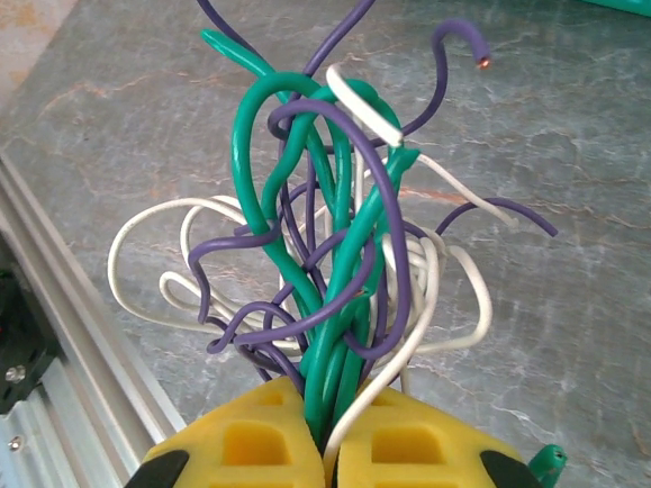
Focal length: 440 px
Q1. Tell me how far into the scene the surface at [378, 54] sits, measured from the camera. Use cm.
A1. about 27.0 cm

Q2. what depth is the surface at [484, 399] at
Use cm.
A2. about 18.4 cm

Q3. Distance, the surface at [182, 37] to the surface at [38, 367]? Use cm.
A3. about 29.5 cm

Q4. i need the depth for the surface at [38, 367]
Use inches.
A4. about 13.0 in

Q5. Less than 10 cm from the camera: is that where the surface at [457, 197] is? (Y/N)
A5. N

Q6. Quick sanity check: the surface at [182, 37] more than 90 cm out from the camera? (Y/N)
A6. N

